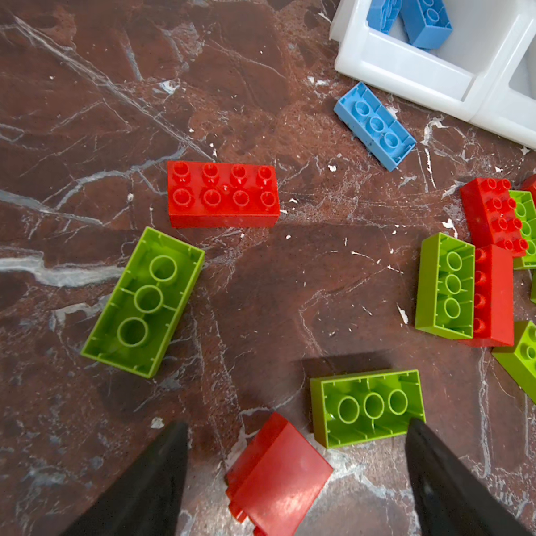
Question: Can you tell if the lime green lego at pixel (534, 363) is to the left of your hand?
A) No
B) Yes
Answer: A

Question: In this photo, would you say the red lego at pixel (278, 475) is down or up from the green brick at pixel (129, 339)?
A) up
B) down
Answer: B

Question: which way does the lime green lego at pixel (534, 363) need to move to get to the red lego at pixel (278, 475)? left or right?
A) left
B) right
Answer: A

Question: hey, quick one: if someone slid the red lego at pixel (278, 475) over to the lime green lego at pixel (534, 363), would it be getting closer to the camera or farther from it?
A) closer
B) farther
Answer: B

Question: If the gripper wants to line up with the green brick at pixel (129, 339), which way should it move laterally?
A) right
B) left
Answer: B

